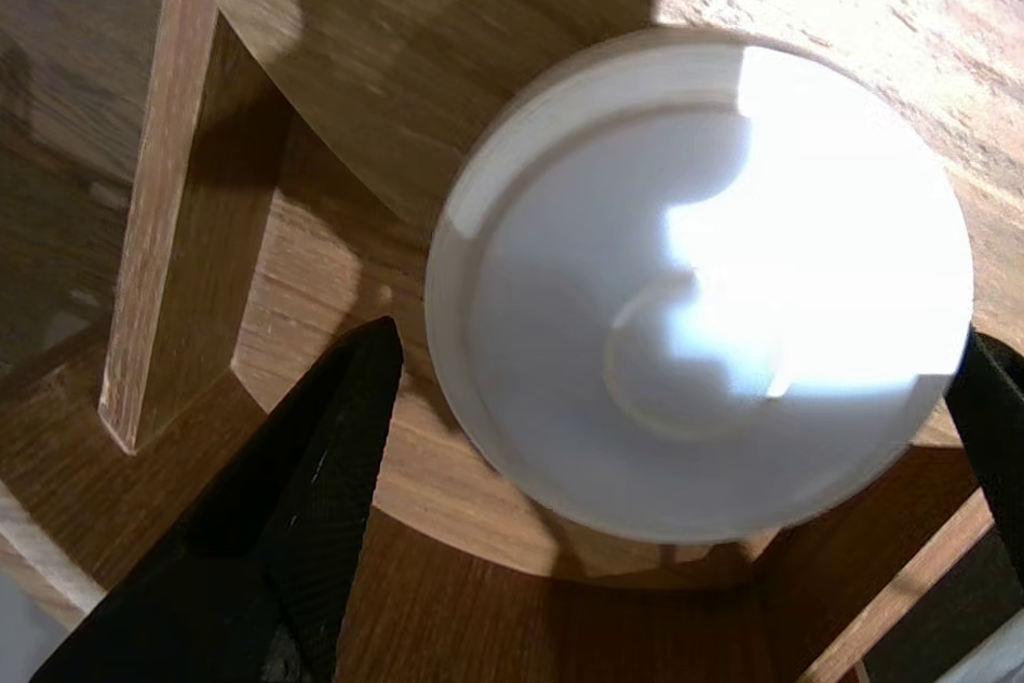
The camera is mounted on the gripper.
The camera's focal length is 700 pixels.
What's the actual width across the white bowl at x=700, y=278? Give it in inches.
Just about 3 in.
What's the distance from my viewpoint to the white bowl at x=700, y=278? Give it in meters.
About 0.09 m from the camera.
